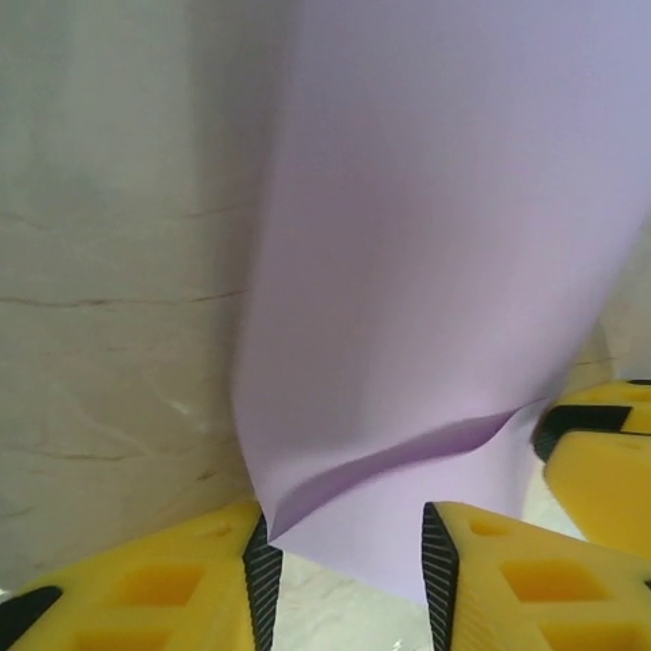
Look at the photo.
(1) How big a vertical shift, in the gripper frame, aims the gripper at the paper near (463, 244)? Answer in cm.
Solution: 4.3 cm up
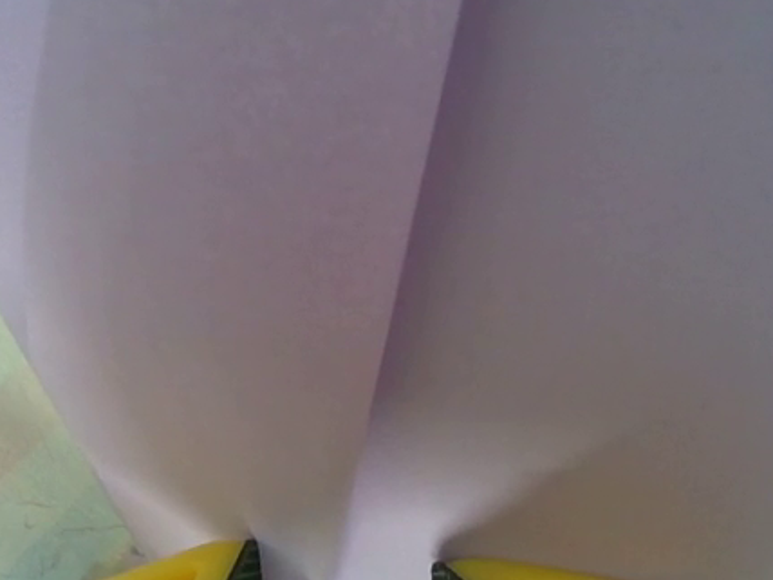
(2) How big a vertical shift, in the gripper frame, aims the gripper at the part-folded lavender paper near (412, 233)? Answer in cm.
Solution: 5.0 cm up
